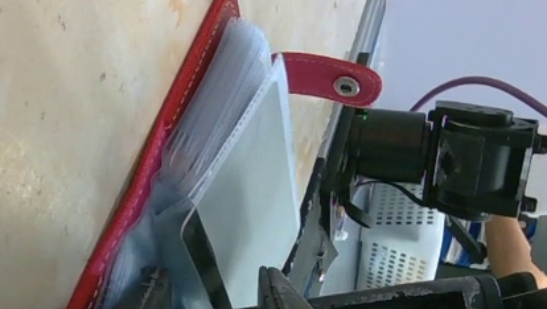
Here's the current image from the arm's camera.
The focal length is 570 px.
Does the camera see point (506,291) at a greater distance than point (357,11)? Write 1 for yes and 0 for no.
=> 0
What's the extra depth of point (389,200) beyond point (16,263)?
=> 804 mm.
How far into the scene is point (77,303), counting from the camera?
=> 113 mm.
